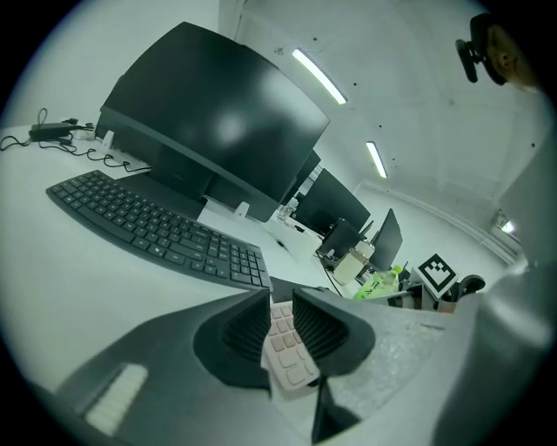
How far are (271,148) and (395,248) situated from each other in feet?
3.311

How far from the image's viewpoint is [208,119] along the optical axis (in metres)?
0.210

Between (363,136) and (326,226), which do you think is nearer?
(326,226)

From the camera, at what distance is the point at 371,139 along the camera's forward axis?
2.240 meters

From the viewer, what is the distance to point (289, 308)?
18.1 centimetres

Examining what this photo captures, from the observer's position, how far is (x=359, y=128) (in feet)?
7.118

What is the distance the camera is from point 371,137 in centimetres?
218.4

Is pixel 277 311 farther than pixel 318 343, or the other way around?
pixel 277 311

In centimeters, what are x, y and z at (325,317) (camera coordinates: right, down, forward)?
(2.8, 5.7, 6.7)

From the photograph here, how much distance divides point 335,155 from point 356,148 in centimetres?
56.5

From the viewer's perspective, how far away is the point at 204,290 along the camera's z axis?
5.78 inches

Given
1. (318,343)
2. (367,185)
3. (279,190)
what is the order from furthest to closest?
1. (367,185)
2. (279,190)
3. (318,343)

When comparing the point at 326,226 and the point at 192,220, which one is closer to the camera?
the point at 192,220

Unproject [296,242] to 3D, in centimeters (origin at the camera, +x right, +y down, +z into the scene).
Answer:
(6.0, 6.7, 45.1)

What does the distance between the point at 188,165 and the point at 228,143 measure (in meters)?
0.136

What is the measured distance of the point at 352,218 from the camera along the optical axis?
2.988 ft

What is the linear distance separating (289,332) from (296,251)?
0.309m

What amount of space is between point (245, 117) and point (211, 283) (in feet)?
1.067

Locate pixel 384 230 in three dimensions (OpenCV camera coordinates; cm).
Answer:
(51.5, 3.5, 54.5)

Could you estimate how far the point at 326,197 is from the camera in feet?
2.682

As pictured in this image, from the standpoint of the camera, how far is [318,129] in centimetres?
31.1

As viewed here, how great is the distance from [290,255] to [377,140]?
3272 mm

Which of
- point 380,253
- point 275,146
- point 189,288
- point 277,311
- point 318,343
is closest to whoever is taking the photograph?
point 318,343
